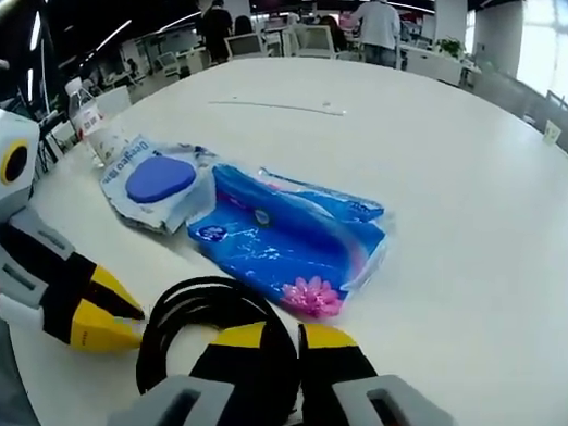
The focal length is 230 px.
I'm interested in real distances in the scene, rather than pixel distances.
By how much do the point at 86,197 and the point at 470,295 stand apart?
47.6 centimetres

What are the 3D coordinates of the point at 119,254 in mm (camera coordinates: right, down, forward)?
(-159, 39, 177)

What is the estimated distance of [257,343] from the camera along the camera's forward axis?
0.08 meters

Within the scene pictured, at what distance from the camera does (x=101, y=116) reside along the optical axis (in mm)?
285

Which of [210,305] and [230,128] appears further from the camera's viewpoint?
[230,128]

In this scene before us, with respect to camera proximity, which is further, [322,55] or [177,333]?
[322,55]

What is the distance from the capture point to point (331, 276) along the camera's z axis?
0.458ft

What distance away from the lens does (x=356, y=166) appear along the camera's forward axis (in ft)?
0.77

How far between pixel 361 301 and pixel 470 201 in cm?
17.5

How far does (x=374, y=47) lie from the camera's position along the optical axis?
6.120 feet

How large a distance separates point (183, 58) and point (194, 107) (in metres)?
4.47

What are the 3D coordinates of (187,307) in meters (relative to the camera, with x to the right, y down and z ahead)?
(-0.063, 0.061, 0.132)

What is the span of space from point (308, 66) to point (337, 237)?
2.323 feet

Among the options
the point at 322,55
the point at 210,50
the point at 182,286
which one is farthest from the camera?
the point at 210,50

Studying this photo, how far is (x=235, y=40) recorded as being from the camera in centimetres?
211.7

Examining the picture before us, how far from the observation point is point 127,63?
3685mm

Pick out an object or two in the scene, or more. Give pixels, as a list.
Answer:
- water bottle [86, 127]

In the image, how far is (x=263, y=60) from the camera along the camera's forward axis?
83.5 cm
